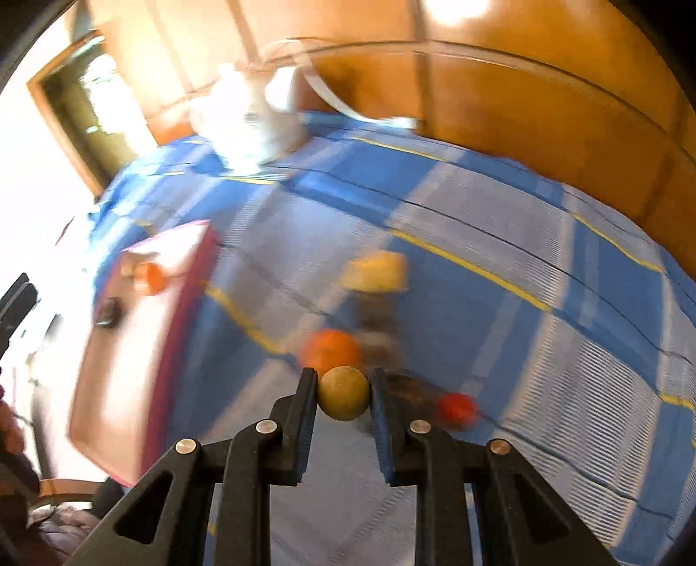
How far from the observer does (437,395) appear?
16.7 centimetres

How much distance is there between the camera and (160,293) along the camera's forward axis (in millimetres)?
274

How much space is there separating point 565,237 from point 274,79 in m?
0.443

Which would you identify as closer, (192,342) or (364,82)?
(192,342)

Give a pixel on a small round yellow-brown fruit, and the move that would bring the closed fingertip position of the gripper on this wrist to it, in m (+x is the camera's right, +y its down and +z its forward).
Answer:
(344, 393), offset (0.000, 0.000, -0.023)

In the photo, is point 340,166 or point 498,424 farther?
point 340,166

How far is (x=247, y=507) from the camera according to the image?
46mm

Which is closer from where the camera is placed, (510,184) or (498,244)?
(498,244)

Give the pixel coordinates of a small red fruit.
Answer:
(455, 409)

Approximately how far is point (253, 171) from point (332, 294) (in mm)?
291

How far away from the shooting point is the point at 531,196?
9.65 inches

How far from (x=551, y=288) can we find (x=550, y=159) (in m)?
0.231

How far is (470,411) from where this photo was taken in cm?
14.3

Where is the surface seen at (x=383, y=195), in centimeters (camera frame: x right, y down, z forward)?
(4.6, -12.3, 28.3)

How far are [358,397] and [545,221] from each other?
280mm

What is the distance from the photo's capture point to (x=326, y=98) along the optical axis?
31.2cm

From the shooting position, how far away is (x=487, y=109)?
263 mm

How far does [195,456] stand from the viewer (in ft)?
0.199

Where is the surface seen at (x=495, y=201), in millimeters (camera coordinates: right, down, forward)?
(173, -116, 250)
